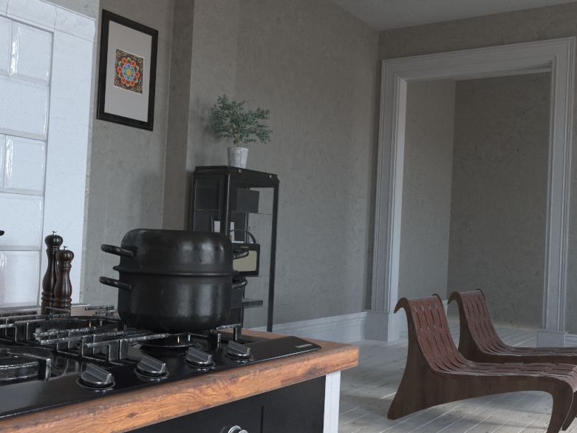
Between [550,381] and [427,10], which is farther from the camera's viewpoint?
[427,10]

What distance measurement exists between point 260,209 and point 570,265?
123 inches

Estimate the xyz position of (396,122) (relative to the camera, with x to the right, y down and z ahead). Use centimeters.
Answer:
(114, -99, 687)

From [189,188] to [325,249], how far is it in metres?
2.16

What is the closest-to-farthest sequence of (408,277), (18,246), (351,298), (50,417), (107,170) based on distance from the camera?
1. (50,417)
2. (18,246)
3. (107,170)
4. (351,298)
5. (408,277)

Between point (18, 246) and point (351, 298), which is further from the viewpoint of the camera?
point (351, 298)

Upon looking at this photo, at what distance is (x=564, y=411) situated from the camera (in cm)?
326

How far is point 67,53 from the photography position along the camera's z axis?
4.87 ft

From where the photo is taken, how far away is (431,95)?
27.3 feet

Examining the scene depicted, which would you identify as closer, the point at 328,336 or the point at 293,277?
the point at 293,277

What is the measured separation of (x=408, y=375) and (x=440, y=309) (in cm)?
56

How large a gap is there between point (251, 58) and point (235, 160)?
50.9 inches

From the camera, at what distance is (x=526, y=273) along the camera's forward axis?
831 cm

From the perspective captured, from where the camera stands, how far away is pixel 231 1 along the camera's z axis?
475 cm

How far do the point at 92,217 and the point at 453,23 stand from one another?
4.31m

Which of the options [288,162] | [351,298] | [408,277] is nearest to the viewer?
[288,162]

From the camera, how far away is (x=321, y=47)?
20.1 feet

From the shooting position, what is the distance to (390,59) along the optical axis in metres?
6.93

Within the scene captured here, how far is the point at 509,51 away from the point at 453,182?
293 centimetres

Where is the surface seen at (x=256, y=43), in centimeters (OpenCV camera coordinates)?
(-26, -140, 533)

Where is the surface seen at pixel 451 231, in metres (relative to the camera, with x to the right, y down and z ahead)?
(2.23, 0.20, 8.92)

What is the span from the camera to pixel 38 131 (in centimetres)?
142

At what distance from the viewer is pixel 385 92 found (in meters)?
6.95
